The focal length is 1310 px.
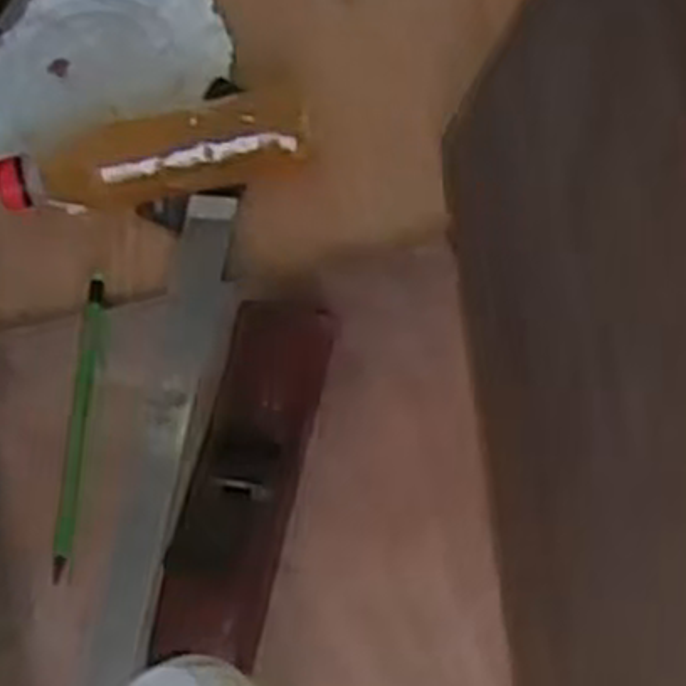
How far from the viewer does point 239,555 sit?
0.629 m

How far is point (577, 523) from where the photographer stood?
0.528 metres

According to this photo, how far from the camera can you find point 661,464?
1.630ft

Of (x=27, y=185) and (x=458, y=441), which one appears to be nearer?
(x=458, y=441)

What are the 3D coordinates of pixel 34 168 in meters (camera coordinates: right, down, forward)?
(-0.172, -0.098, 0.748)

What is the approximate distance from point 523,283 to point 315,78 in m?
0.314

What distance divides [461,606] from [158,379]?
0.203 m

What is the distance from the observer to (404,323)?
28.14 inches

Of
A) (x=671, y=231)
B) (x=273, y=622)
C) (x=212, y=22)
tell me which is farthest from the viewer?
(x=212, y=22)

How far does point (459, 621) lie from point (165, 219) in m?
0.287

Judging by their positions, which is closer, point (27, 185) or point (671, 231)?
point (671, 231)

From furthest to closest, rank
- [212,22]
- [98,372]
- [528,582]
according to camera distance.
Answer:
1. [212,22]
2. [98,372]
3. [528,582]

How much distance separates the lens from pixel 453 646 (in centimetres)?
64.3

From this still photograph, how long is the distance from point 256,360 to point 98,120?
17.6 centimetres

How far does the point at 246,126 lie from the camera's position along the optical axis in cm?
74.3

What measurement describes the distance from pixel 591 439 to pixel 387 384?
19.4 cm

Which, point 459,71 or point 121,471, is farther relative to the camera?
point 459,71

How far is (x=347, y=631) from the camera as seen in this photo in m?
0.647

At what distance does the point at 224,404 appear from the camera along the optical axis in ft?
2.226

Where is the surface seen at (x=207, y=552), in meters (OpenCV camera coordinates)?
(-0.063, 0.097, 0.624)

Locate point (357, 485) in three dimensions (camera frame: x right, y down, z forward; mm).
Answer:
(8, 73, 679)

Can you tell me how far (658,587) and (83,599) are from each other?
30.7 cm

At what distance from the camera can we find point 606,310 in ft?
1.724
